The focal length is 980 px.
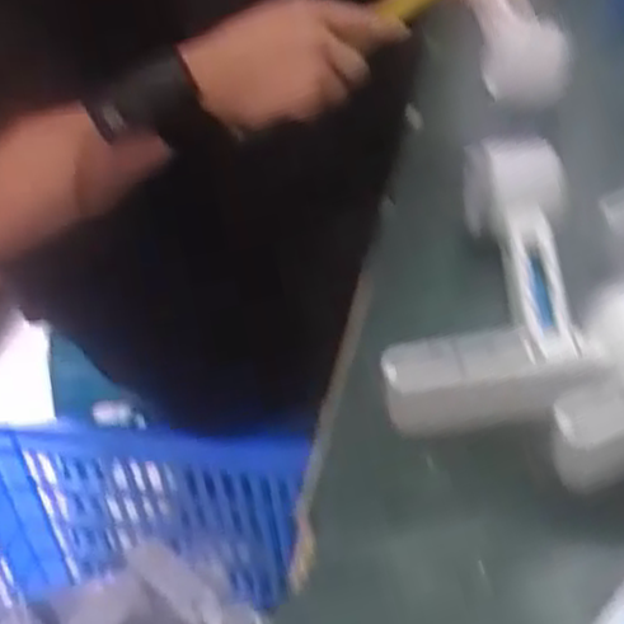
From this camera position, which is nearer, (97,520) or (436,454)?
(436,454)

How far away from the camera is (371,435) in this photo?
496mm

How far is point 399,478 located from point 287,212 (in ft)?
0.990

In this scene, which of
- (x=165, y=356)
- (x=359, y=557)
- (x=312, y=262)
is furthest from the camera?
(x=165, y=356)

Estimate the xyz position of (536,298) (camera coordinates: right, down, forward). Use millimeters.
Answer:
(119, -7, 515)

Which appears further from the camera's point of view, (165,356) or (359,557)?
(165,356)

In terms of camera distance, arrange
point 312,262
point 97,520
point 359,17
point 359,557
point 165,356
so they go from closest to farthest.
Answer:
1. point 359,557
2. point 359,17
3. point 312,262
4. point 165,356
5. point 97,520

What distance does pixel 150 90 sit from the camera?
23.35 inches

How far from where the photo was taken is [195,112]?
623 mm

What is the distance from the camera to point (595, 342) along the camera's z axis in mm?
491

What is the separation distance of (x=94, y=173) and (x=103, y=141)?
4.0 centimetres

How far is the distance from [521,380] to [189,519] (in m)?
0.586

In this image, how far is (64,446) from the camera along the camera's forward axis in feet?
3.104

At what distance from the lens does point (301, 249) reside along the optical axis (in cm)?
77.2

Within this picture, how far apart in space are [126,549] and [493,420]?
658 mm

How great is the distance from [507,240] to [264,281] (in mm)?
288

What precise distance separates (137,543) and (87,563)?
0.076m

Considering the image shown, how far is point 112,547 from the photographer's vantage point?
1.051m

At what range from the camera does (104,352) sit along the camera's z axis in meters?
0.891

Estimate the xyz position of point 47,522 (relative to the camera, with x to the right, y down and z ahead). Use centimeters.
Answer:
(-27.3, 21.8, 103.4)

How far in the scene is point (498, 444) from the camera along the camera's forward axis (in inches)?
18.91

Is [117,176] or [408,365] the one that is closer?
[408,365]

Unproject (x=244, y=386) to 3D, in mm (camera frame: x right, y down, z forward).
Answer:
(-63, 71, 931)
